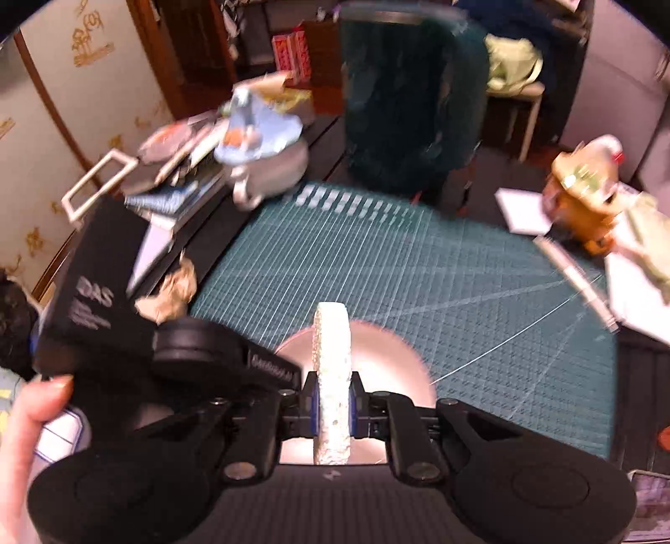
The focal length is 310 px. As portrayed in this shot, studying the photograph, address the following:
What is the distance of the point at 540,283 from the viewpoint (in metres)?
0.275

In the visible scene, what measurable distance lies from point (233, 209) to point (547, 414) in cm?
41.3

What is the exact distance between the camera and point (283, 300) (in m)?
0.293

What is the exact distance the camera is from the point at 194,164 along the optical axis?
1.116 feet

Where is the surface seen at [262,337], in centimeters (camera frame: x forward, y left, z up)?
(27.5, 6.4, -2.8)

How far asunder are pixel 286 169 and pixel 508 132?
1.332 meters

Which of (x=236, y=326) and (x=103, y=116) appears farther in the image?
(x=103, y=116)

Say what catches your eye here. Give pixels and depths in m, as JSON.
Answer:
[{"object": "bowl", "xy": [377, 355], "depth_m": 0.203}]

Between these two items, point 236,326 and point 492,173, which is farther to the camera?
point 492,173

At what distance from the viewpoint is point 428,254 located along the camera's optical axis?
0.305 m

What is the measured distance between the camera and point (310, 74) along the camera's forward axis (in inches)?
64.71

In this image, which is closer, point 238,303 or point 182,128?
point 238,303

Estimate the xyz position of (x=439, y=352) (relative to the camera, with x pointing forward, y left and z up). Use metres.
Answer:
(0.254, -0.090, -0.039)

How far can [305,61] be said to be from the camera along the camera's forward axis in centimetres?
157.5

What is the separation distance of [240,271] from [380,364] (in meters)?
0.186

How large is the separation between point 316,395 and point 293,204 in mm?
299

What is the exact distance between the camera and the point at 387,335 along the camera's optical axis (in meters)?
0.199

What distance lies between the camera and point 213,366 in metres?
0.112
